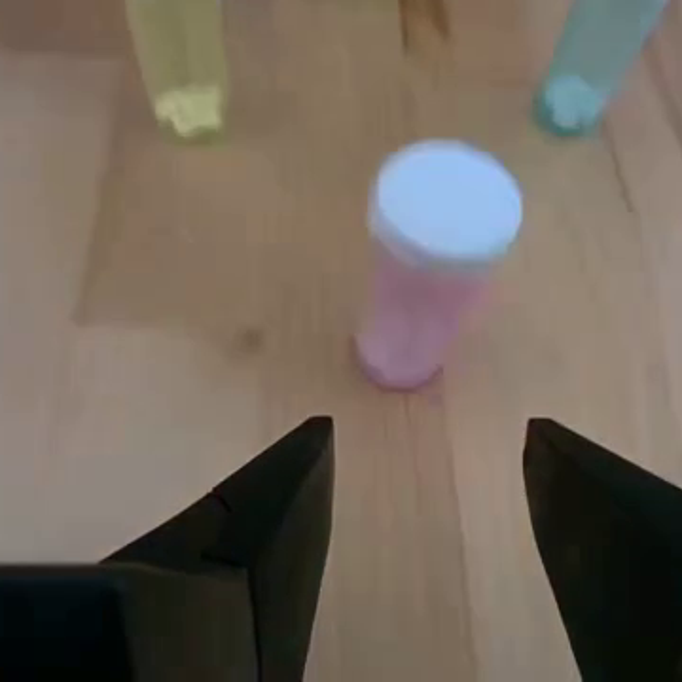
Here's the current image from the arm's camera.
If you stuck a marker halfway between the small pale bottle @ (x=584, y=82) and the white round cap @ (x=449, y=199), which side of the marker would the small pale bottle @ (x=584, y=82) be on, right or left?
right
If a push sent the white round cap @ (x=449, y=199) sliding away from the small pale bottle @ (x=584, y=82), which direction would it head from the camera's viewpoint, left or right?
left
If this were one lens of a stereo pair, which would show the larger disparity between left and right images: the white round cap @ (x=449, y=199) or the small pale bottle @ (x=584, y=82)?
the white round cap
